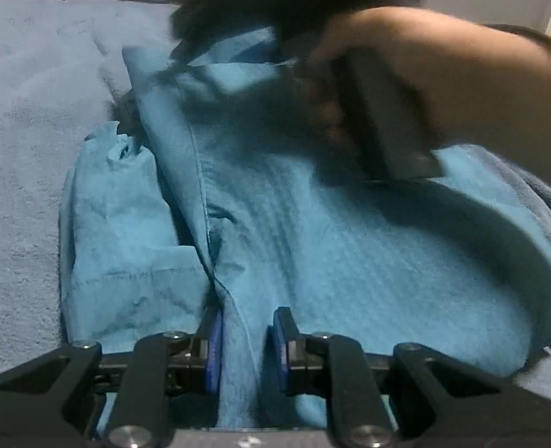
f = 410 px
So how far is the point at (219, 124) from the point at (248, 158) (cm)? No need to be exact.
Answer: 3
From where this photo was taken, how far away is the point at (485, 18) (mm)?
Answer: 2015
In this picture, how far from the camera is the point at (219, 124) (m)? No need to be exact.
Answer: 0.23
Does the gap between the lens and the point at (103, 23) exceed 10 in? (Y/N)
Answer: Y
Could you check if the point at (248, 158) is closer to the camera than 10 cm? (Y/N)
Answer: N
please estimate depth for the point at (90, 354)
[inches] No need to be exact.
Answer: 3
